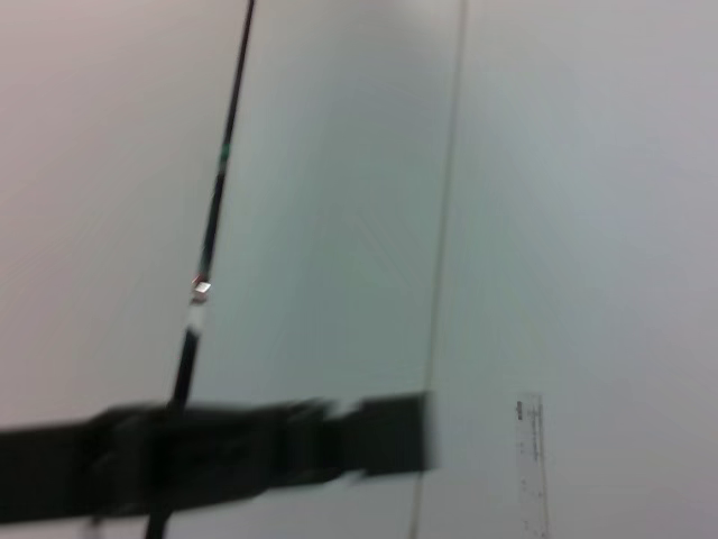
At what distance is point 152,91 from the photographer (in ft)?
2.698

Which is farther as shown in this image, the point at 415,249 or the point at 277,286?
the point at 277,286

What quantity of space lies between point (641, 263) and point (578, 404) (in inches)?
4.07

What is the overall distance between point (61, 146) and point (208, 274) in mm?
218

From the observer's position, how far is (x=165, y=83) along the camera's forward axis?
2.734 feet

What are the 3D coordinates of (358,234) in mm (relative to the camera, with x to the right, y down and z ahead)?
(-8, -36, 662)

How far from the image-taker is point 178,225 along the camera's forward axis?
2.771 ft

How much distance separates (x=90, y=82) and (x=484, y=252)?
50.1 centimetres

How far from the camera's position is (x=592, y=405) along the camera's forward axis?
45.2cm

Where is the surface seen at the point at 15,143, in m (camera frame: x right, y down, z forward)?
(-0.366, -0.133, 0.715)

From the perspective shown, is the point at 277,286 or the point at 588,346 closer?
the point at 588,346

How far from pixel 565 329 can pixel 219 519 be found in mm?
430

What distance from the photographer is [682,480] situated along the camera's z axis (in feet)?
1.319

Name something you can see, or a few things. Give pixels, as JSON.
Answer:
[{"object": "dark bar", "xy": [213, 454]}]

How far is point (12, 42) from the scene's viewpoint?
28.05 inches

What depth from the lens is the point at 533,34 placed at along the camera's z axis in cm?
58.6

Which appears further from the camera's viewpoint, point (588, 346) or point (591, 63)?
point (591, 63)

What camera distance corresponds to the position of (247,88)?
87.7 cm
